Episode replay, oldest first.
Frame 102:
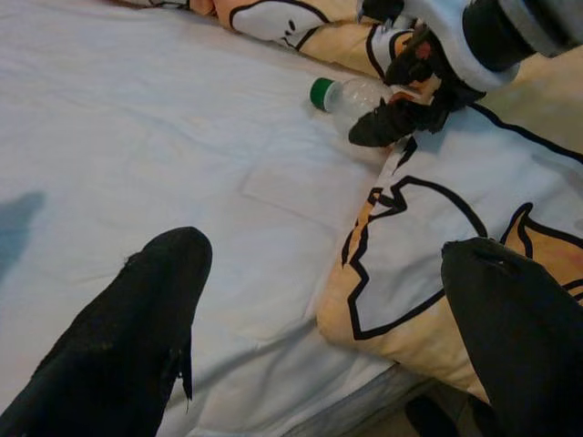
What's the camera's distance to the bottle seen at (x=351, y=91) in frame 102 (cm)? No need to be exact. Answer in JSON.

{"estimate_cm": 36}

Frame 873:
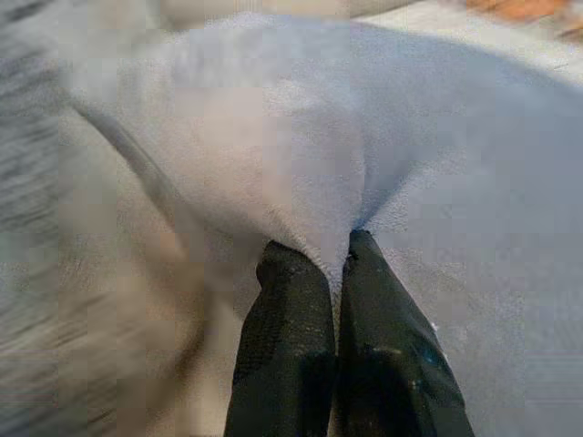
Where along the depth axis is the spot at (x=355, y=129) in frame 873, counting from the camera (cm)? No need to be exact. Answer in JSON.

{"estimate_cm": 10}

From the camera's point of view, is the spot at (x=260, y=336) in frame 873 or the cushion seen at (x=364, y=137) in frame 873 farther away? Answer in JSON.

{"estimate": "cushion seen at (x=364, y=137) in frame 873"}

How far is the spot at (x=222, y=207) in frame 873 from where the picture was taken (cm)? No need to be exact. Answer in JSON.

{"estimate_cm": 9}

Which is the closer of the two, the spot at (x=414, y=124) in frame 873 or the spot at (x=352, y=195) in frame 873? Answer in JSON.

{"estimate": "spot at (x=352, y=195) in frame 873"}

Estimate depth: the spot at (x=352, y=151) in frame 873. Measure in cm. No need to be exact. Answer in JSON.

{"estimate_cm": 9}

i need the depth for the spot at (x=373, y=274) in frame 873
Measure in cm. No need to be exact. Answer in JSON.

{"estimate_cm": 7}

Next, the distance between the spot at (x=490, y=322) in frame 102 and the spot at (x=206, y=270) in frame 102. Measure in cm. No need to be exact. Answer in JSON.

{"estimate_cm": 7}

